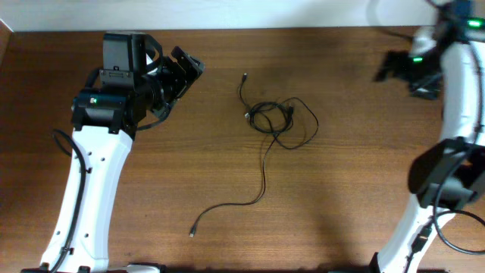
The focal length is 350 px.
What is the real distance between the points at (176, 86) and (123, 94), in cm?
15.7
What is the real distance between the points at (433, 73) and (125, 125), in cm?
59.8
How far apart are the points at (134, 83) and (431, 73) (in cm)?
57.2
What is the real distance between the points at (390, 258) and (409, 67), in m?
0.393
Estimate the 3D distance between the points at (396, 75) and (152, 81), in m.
0.505
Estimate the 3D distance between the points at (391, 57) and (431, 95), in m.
0.118
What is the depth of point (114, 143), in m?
0.442
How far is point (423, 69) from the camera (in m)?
0.694
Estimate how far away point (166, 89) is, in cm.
59.7
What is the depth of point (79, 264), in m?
0.394
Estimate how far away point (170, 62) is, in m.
0.605
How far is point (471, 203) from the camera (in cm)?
53.9
